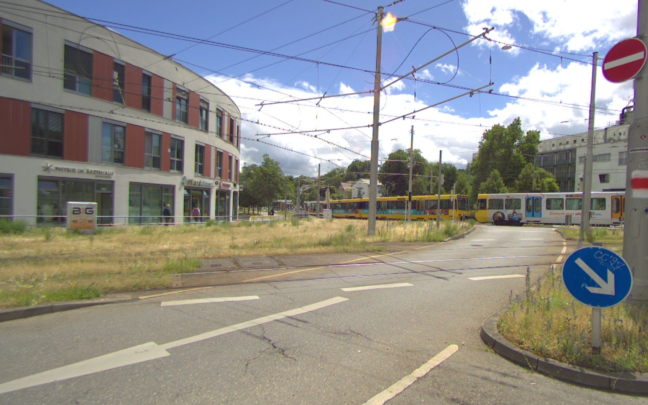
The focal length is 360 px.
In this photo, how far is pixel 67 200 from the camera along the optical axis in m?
16.7

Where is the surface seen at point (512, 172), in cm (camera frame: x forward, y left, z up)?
(7169, -3792, 571)

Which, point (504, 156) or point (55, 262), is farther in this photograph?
point (504, 156)

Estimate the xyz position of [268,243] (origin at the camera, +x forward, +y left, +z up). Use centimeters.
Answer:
(1292, 196, -140)

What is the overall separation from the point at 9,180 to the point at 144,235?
12.1 metres

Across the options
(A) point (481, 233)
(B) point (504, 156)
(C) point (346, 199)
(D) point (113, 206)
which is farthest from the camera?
(B) point (504, 156)

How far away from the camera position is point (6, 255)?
987 centimetres

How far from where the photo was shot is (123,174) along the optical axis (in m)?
25.7

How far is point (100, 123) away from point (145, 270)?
2049cm

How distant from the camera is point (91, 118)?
23671 millimetres

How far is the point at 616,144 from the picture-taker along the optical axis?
6209 centimetres

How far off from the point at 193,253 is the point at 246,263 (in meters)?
2.53

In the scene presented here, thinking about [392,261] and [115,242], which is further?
[115,242]

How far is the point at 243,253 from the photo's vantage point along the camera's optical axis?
10851 millimetres

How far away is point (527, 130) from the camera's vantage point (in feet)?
247

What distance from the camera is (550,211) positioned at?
36380mm

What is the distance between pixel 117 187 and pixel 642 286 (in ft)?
90.4

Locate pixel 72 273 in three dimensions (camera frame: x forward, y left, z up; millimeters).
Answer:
(7738, 5247, -1432)

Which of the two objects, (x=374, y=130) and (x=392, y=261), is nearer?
(x=392, y=261)

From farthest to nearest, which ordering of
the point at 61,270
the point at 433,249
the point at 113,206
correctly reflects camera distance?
the point at 113,206 → the point at 433,249 → the point at 61,270

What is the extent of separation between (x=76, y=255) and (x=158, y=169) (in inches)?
796

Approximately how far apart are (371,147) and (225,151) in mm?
25813

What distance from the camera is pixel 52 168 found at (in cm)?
2188
